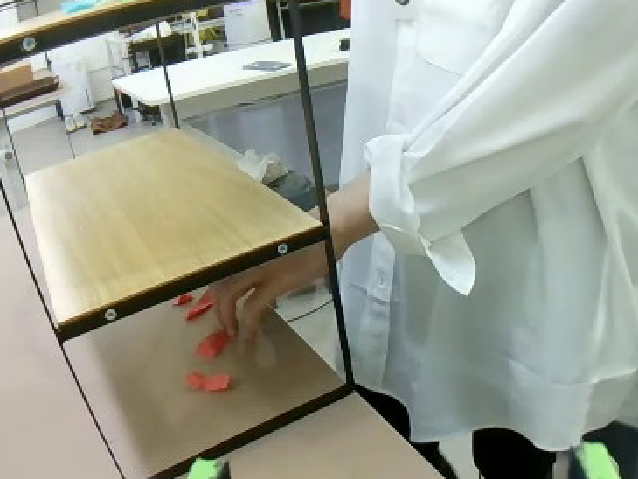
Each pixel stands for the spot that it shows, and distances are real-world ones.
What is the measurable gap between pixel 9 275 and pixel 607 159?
79.3 centimetres

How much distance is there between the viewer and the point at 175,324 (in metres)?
0.672

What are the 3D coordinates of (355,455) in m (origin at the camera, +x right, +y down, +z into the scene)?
(0.027, 0.166, 0.466)

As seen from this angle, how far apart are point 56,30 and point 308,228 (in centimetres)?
22.4

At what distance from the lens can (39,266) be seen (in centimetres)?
86.1

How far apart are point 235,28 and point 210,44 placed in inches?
15.82

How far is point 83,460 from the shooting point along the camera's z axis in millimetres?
497

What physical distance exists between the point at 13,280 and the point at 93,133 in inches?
186.76

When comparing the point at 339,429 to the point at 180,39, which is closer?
the point at 339,429

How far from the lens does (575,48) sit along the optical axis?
1.181ft

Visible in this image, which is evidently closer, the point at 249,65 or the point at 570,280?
the point at 570,280

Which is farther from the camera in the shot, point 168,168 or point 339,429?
point 168,168

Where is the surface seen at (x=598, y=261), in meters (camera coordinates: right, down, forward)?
(0.220, 0.015, 0.463)

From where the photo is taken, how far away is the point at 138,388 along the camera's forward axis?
577 mm

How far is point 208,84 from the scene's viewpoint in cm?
184.5

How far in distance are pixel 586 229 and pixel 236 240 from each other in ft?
0.873

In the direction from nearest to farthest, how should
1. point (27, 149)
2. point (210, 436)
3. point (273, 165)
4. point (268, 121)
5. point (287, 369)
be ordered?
point (210, 436) < point (287, 369) < point (273, 165) < point (268, 121) < point (27, 149)

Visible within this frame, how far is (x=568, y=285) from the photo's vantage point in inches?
18.82

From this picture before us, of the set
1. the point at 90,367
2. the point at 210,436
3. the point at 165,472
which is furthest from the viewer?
the point at 90,367

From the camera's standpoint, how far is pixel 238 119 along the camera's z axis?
271.9 centimetres

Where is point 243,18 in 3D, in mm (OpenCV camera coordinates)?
(-681, -1946, 5304)

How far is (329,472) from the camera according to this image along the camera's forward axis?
45.3 cm

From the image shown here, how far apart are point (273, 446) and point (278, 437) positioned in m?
0.011
